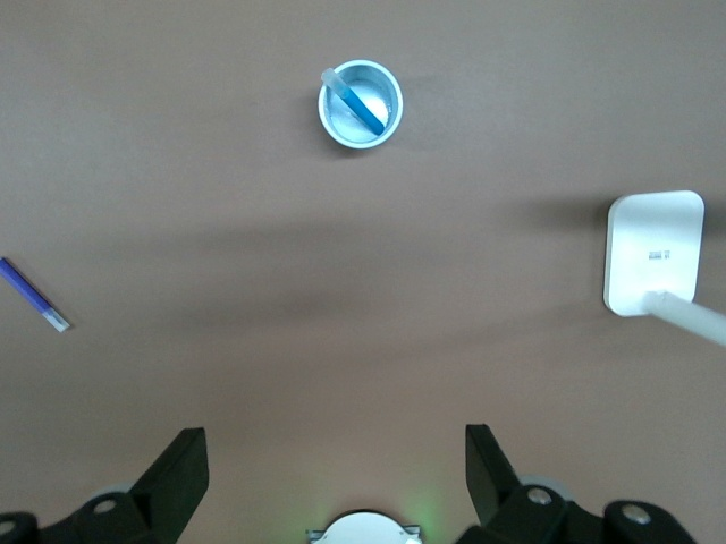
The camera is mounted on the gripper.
Q1. does the camera sit more than 30 cm from the blue marker at (363, 109)
A1. Yes

Q2. How far back from the lens is point (377, 91)? A rough figure will do.
A2. ~54 cm

Q3. How long would a straight line from point (20, 262) to the blue marker at (363, 109) be? A rough figure will do.
A3. ~52 cm

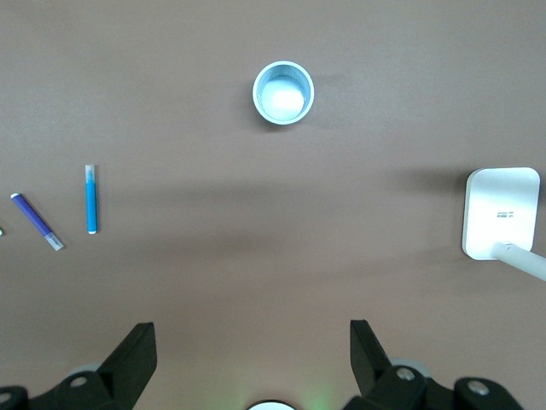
Q4. does the camera sit more than 90 cm from the blue cup at (257, 92)
A4. No

Q5. How far back from the lens is the blue marker at (90, 200)? A rough figure will do.
A5. ~62 cm

Q6. How long would a straight line from the blue marker at (90, 200) to the blue cup at (257, 92) be? A rough figure will do.
A6. ~37 cm

